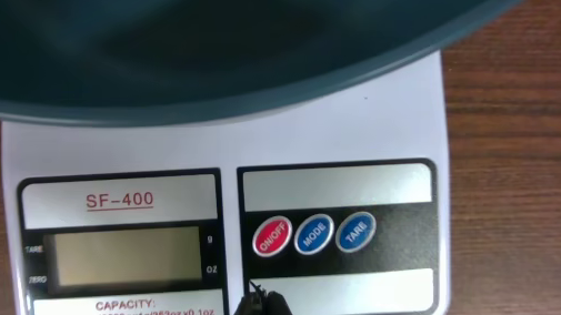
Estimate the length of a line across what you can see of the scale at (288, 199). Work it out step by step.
Physical span ≈ 15.1 cm
Edges: (8, 230), (447, 190)
Span in the image = sqrt((447 - 8)^2 + (230 - 190)^2) = 441 px
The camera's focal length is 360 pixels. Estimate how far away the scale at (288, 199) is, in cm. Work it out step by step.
Distance = focal length * physical span / span in the image = 360 * 15.1 / 441 = 12.3 cm
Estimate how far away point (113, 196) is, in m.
0.122
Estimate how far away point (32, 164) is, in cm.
12.1
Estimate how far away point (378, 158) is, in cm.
12.4
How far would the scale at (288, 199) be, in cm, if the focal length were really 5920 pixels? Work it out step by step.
Distance = focal length * physical span / span in the image = 5920 * 15.1 / 441 = 202.7 cm
